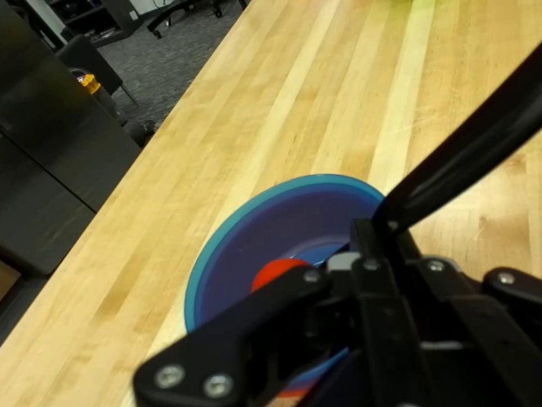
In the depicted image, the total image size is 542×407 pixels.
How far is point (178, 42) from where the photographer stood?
169.73 inches

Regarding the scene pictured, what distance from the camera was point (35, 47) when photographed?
7.540ft

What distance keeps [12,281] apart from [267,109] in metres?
2.38

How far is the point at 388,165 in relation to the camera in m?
0.31

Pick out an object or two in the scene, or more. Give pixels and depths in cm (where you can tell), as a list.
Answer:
- bowl [306, 206]
- long black bar-like utensil [509, 124]: 9.1 cm
- red ball [277, 273]

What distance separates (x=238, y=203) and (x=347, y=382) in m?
0.29

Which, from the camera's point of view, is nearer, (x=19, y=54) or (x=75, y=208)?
(x=19, y=54)

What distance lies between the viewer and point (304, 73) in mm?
471

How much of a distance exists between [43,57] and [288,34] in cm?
223.0

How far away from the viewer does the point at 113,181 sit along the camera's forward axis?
2653 mm

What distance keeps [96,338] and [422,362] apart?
0.32 meters

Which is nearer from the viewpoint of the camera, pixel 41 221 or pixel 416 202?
pixel 416 202

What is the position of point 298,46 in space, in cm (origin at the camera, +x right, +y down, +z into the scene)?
(3.6, -19.9, 52.3)

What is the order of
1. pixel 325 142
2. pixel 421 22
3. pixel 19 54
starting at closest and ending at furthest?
pixel 325 142 → pixel 421 22 → pixel 19 54

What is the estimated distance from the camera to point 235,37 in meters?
0.66

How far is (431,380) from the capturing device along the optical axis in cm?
7.2

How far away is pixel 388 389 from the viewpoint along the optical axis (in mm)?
69

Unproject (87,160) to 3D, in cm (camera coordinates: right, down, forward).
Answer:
(-106.3, -25.0, 252.5)
